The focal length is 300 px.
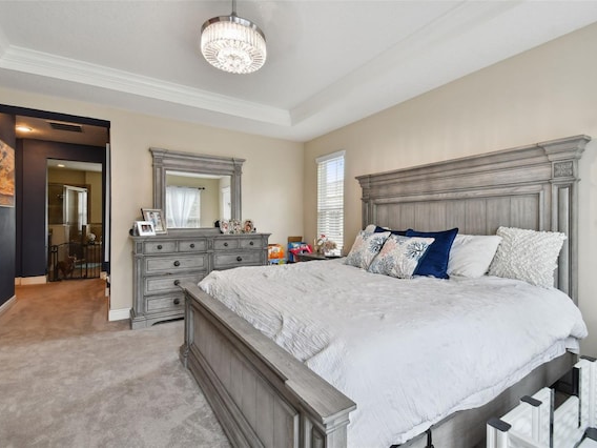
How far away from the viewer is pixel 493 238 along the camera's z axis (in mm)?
2391

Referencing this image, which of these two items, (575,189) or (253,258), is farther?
(253,258)

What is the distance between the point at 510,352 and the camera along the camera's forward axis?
4.98 ft

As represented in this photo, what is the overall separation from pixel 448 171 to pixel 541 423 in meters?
2.11

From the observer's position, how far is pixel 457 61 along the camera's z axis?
8.60 ft

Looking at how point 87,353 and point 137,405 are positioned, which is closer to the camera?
point 137,405

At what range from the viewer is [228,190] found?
14.8ft

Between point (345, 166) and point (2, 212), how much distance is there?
15.5 ft

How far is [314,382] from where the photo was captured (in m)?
1.04

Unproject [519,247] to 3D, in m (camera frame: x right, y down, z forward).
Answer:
(1.61, 0.17, 2.23)

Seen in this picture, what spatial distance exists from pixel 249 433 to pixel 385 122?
11.3ft

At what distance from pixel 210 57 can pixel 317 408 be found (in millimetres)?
2309

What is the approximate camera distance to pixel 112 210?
375 centimetres

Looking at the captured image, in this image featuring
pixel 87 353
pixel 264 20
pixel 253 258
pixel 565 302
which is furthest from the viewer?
pixel 253 258

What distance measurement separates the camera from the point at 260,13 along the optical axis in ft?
7.37

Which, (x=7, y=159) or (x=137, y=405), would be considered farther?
(x=7, y=159)

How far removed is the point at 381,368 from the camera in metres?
1.10

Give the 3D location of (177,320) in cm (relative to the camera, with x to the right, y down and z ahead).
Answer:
(-152, 120, 379)

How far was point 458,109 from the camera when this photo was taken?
2960 mm

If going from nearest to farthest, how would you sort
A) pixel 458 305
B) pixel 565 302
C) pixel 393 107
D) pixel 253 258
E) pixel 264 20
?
pixel 458 305
pixel 565 302
pixel 264 20
pixel 393 107
pixel 253 258

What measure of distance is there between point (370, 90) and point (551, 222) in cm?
199

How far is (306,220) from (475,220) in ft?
9.30

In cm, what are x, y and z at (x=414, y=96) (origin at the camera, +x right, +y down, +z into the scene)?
(126, -139, 333)
